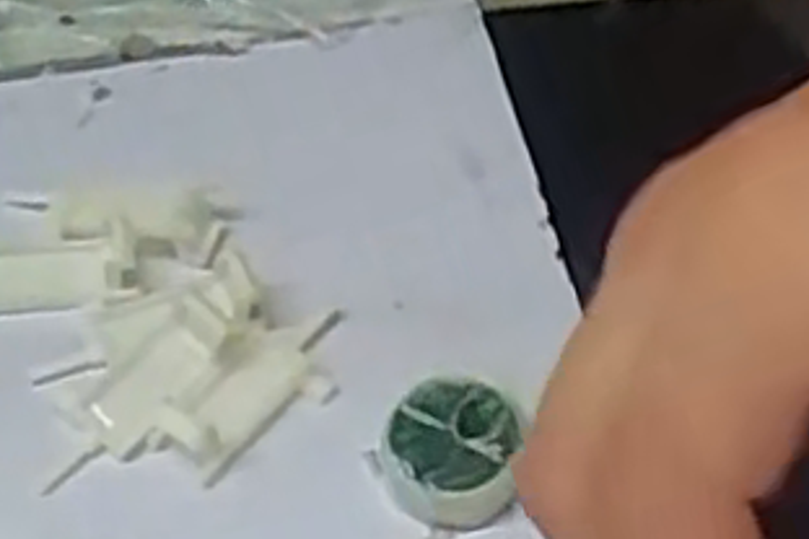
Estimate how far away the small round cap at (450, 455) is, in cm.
37.9
